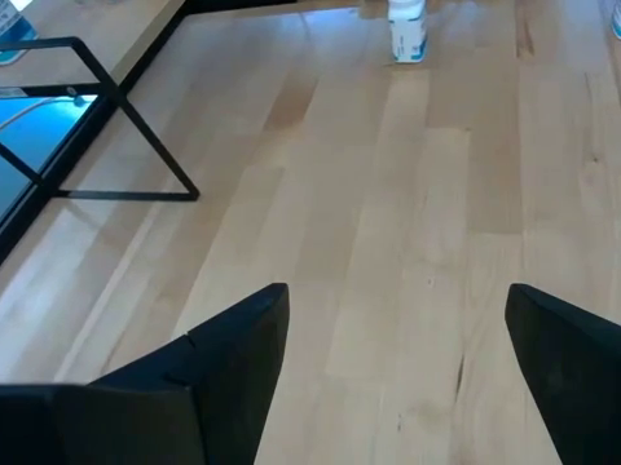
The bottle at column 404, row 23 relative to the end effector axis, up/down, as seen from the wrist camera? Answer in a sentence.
In the end effector frame, the vertical misalignment between the approach axis and the bottle at column 404, row 23 is 12.0 centimeters up.
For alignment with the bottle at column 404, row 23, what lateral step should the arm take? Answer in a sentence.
Relative to the jaws, the side-to-side position of the bottle at column 404, row 23 is 4.0 centimeters to the right.
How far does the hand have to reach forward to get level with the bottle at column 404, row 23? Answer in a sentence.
Along where the gripper points, the separation between its tips and the bottle at column 404, row 23 is 42.4 centimeters.
